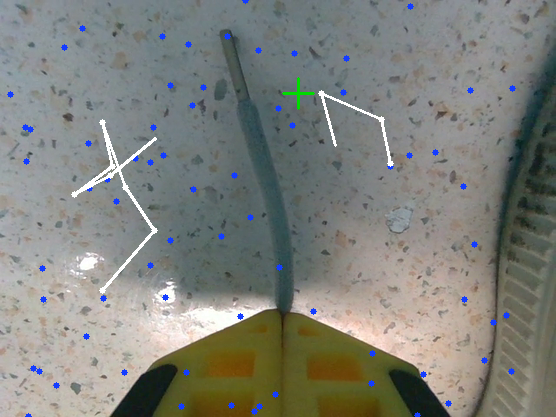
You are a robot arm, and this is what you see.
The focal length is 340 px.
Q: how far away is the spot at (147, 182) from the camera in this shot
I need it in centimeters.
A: 9.5
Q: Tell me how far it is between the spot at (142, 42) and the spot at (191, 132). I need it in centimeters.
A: 2.6
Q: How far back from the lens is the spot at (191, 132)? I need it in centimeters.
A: 9.3
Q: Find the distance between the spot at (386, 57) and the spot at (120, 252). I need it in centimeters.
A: 9.3
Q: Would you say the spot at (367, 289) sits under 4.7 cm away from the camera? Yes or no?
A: No
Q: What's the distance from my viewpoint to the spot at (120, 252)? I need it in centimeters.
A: 10.0
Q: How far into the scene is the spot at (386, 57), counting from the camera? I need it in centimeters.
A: 9.1
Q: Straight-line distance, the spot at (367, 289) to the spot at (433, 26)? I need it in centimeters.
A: 7.8
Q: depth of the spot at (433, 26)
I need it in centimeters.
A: 9.0
